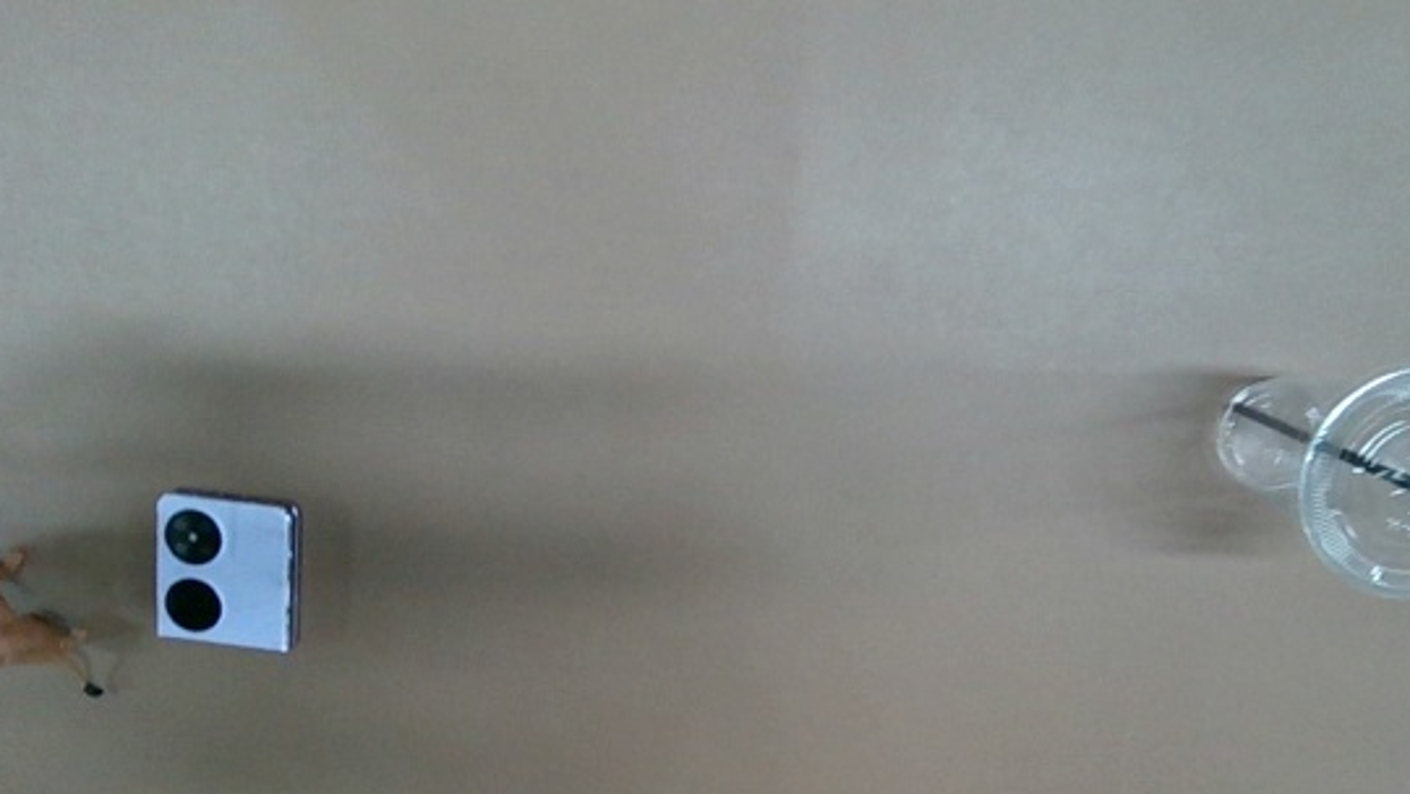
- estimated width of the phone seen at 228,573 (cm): 8.1
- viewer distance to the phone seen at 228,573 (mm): 557
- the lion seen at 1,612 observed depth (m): 0.543
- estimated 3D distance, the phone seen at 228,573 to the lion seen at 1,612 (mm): 119
